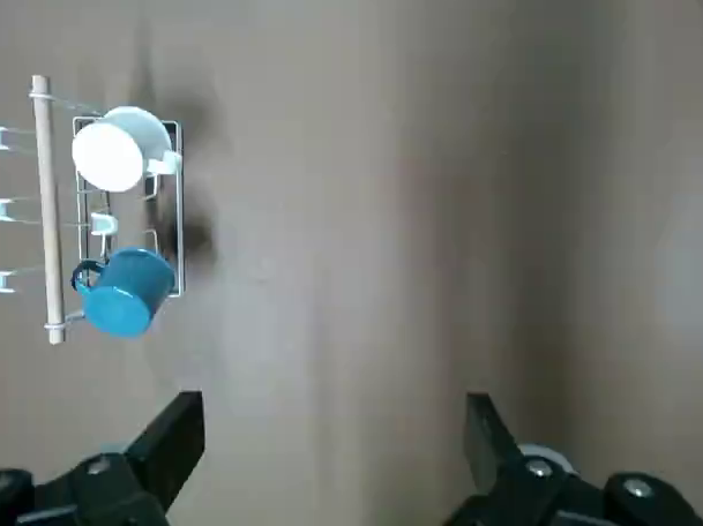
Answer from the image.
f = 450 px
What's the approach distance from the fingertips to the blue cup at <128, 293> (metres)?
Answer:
0.281
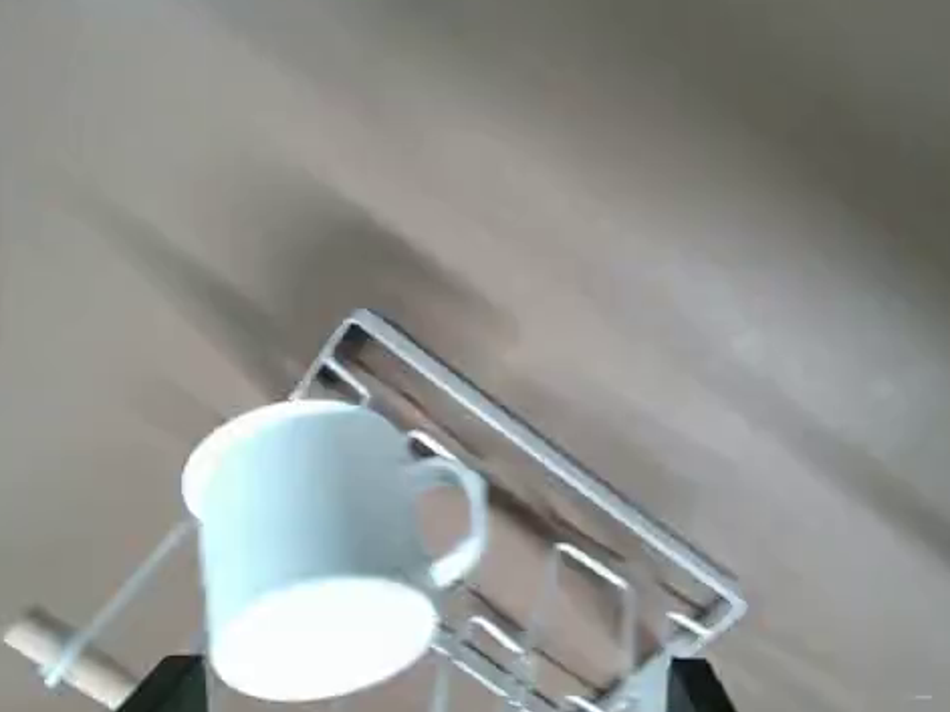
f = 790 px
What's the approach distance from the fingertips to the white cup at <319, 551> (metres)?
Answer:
0.058
